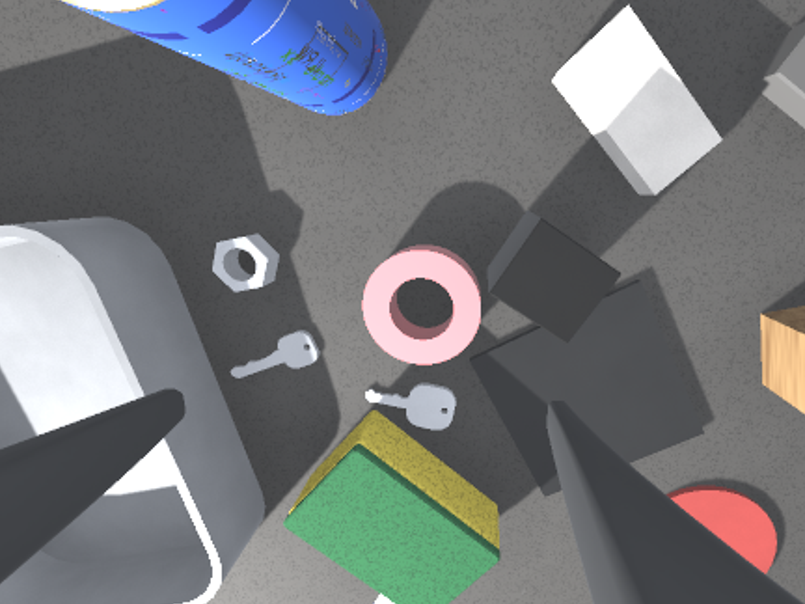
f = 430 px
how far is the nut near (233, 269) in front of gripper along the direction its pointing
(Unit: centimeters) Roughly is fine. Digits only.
12

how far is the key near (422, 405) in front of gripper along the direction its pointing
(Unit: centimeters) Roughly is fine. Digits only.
12

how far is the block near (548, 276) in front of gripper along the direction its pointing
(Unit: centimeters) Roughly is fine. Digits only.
7

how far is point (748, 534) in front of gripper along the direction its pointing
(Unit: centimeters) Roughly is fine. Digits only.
12

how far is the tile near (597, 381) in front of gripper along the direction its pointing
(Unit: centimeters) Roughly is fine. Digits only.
12

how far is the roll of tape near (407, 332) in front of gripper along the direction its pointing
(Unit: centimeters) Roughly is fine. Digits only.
11

